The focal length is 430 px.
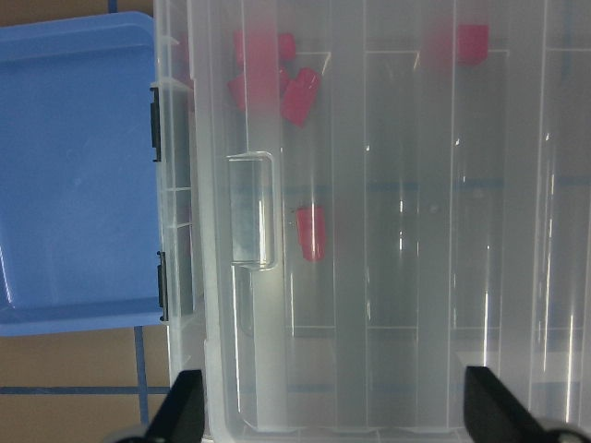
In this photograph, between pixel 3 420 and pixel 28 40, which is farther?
pixel 3 420

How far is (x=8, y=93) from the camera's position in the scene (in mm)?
473

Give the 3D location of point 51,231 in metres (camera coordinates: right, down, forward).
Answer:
(-0.286, 0.012, 0.490)

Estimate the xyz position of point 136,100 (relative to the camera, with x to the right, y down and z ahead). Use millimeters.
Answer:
(-179, -133, 469)

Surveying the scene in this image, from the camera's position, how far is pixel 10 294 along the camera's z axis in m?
0.501

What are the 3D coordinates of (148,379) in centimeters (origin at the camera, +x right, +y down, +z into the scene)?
(-18.1, 19.0, 51.0)

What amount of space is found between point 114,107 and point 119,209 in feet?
0.369

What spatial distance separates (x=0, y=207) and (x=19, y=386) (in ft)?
0.722

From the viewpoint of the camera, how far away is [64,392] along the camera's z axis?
0.518 meters

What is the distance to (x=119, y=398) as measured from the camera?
51.4cm

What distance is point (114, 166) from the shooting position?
479 millimetres

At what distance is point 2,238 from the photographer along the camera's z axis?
493mm

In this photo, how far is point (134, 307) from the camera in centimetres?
48.7

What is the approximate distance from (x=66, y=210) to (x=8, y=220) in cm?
7.0

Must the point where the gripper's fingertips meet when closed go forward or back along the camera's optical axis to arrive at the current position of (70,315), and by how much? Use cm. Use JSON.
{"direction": "forward", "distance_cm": 33.0}

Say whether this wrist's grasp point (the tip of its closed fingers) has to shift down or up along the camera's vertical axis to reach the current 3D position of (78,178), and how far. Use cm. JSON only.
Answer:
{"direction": "up", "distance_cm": 10.6}

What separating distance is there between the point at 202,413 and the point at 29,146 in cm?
45.6

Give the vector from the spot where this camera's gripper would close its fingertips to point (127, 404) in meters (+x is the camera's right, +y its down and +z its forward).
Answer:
(-0.219, 0.164, 0.355)

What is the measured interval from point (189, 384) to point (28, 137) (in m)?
0.463

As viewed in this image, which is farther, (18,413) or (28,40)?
(18,413)

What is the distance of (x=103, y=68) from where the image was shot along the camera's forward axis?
0.465 meters

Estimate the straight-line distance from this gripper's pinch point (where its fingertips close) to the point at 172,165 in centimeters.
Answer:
20.0

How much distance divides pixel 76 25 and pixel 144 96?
9.1cm

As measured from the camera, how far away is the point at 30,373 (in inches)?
20.31
